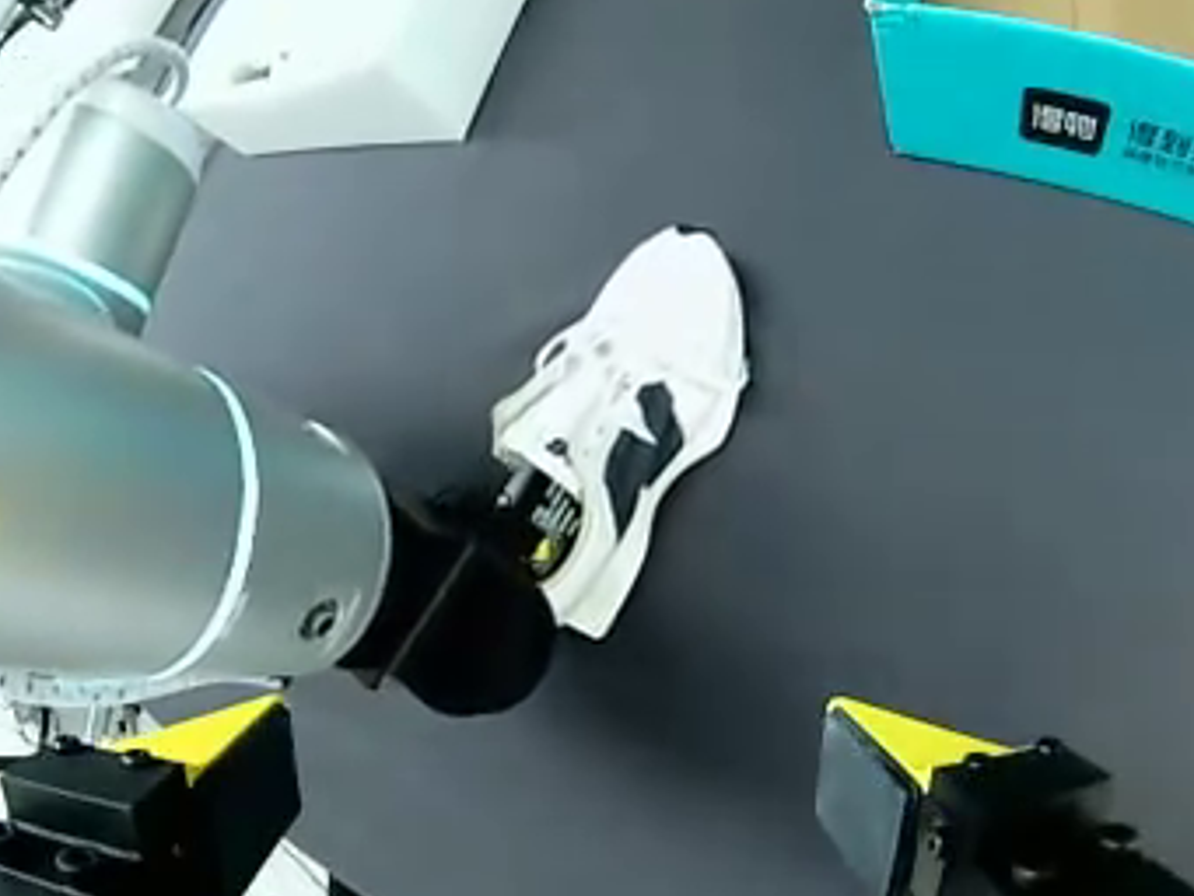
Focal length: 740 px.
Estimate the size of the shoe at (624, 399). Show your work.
True span ≈ 22.1 cm
Endpoints: (544, 531), (719, 245)
Span in pixels = √((719 - 544)² + (531 - 245)²) = 335 px
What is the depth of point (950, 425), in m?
0.417
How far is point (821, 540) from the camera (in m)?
0.440
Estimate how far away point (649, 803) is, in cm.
44.6
